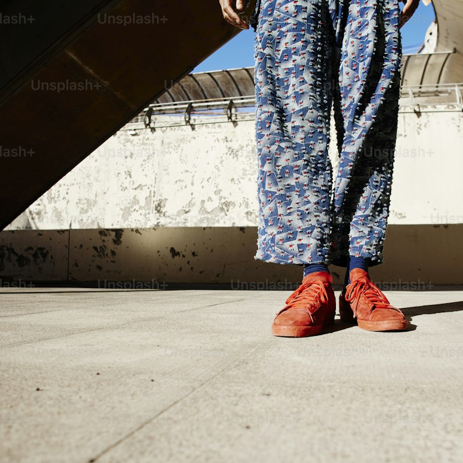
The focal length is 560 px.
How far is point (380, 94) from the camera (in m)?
1.593
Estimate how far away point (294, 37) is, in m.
1.553
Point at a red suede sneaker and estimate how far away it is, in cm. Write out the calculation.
Position in the image: (369, 306)
Opposite edges: (346, 287), (401, 330)
Size in pixels = sqrt((401 - 346)**2 + (330 - 287)**2) = 70 px
True size ~ 18.0 cm
Distance = focal length * true size / size in pixels = 560 * 18.0 / 70 = 144.0 cm
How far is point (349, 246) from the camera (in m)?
1.583
